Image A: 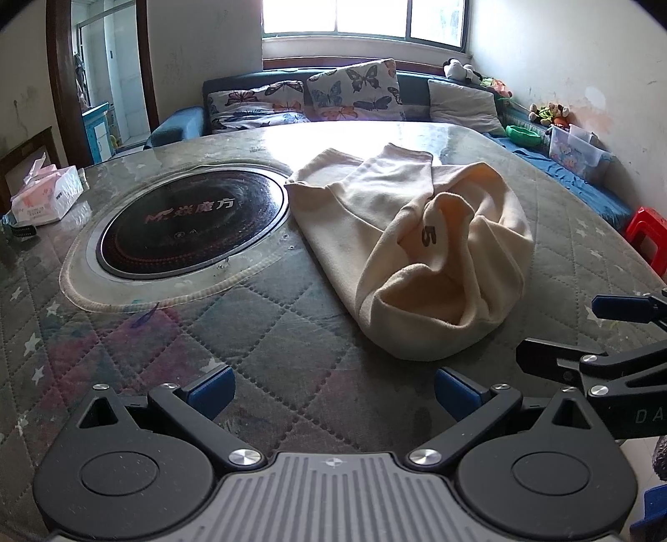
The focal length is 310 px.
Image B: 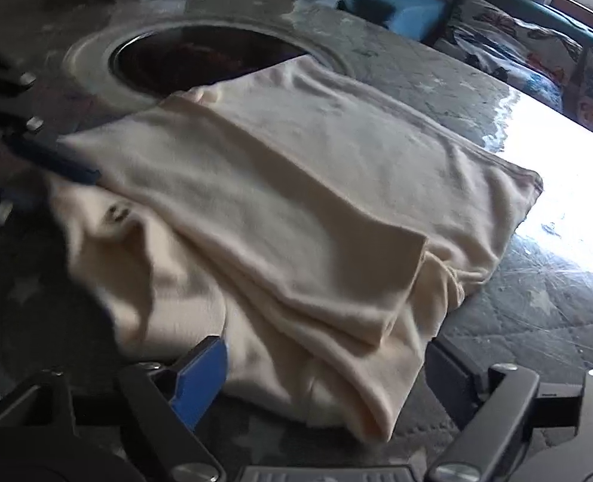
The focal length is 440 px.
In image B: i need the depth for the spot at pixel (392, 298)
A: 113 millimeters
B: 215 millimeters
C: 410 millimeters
B
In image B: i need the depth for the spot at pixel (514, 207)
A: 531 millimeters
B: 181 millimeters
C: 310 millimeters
C
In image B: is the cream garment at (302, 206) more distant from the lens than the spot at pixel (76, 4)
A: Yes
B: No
B
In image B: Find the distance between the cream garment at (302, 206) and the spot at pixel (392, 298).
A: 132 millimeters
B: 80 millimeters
B
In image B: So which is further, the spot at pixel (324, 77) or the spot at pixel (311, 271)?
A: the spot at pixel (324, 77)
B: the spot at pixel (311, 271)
A
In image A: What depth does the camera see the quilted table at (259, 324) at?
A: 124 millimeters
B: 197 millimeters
B
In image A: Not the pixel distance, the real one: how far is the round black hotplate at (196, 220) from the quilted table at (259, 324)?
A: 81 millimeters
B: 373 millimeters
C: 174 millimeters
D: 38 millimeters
C
